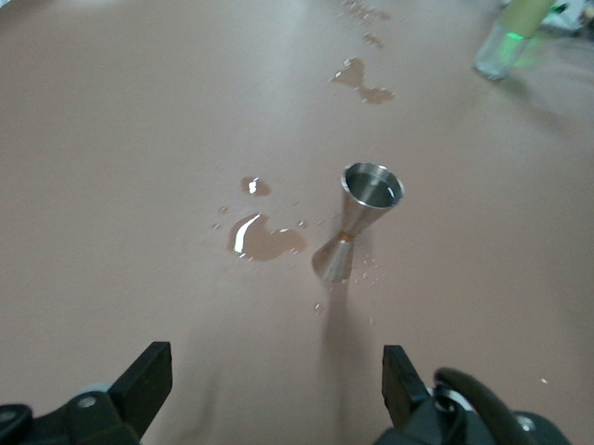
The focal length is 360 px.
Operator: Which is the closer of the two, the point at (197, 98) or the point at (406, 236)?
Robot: the point at (406, 236)
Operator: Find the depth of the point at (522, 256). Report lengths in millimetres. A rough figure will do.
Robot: 425 mm
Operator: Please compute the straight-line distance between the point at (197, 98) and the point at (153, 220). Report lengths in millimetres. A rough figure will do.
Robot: 214 mm
